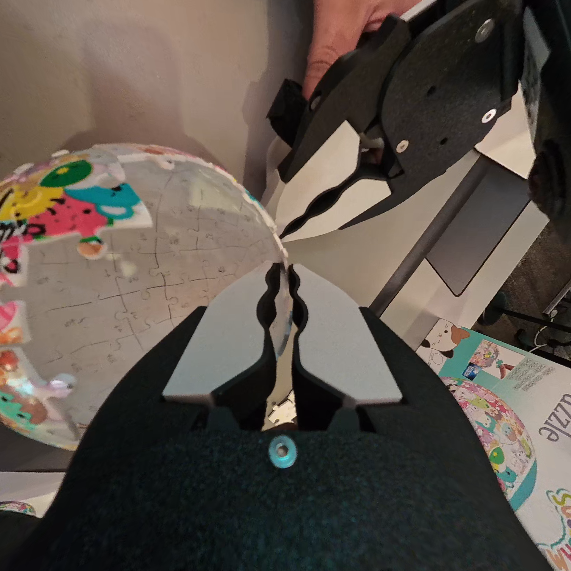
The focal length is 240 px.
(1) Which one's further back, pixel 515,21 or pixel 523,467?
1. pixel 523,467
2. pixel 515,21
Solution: 1. pixel 523,467
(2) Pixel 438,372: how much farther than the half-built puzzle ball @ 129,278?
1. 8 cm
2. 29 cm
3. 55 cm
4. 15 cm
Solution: 4. 15 cm
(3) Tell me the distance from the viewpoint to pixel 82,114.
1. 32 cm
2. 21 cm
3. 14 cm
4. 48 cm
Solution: 3. 14 cm
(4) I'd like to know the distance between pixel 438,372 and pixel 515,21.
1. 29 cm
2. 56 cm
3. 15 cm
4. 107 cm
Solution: 1. 29 cm
